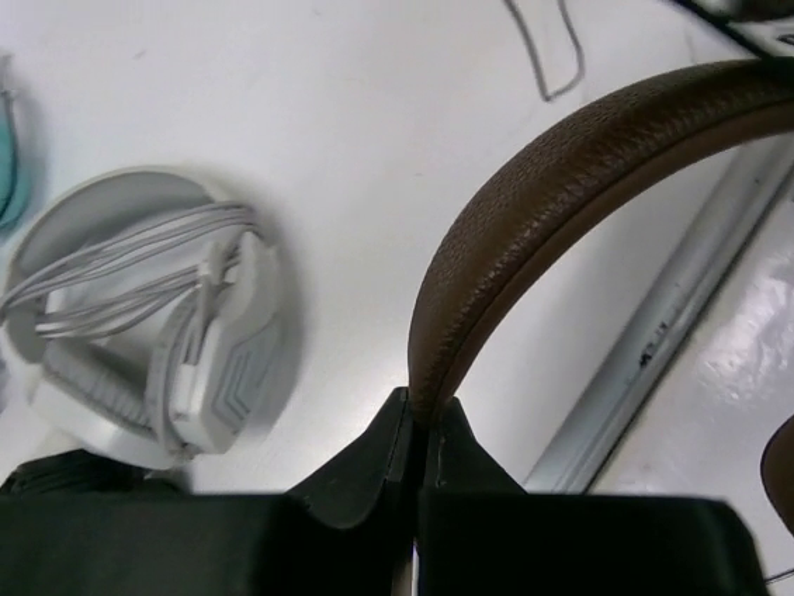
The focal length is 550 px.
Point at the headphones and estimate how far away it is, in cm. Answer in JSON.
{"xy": [163, 411], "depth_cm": 33.0}
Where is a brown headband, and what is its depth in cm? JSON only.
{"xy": [610, 151], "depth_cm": 10.1}
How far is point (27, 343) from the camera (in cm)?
38.6
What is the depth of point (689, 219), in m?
0.409
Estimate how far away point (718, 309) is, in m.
0.404
